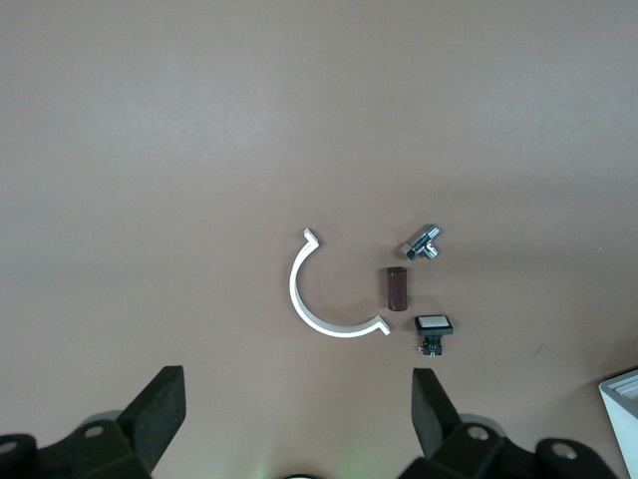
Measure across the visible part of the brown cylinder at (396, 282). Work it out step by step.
True span ≈ 6.5 cm
Edges: (396, 266), (397, 310)
Span in pixels = √((397 − 396)² + (310 − 266)²) = 44 px
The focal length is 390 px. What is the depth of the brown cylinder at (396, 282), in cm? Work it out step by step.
Distance = focal length × true span ÷ span in pixels = 390 × 6.5 ÷ 44 = 57.6 cm
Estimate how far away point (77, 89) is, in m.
0.536
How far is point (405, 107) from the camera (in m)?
0.527
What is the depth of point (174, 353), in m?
0.629
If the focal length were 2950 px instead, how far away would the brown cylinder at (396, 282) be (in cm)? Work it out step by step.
Distance = focal length × true span ÷ span in pixels = 2950 × 6.5 ÷ 44 = 435.8 cm
